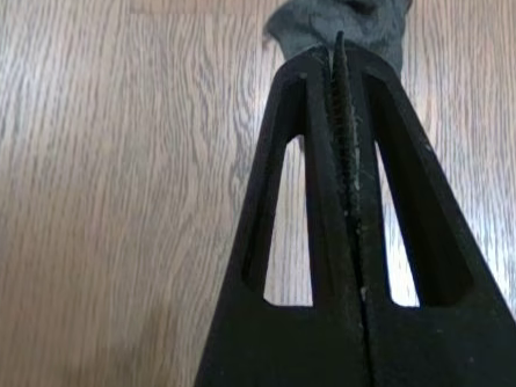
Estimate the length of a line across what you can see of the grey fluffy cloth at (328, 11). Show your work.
Actual size ≈ 12.3 cm
Opposite edges: (281, 6), (405, 21)
Size in pixels = √((405 - 281)² + (21 - 6)²) = 125 px
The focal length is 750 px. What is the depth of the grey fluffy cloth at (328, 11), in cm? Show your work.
Depth = focal length · actual size / size in pixels = 750 · 12.3 / 125 = 73.8 cm
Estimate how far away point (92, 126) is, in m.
0.711
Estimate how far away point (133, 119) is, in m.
0.710
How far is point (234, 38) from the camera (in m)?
0.731
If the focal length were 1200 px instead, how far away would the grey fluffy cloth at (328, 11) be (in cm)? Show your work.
Depth = focal length · actual size / size in pixels = 1200 · 12.3 / 125 = 118.1 cm
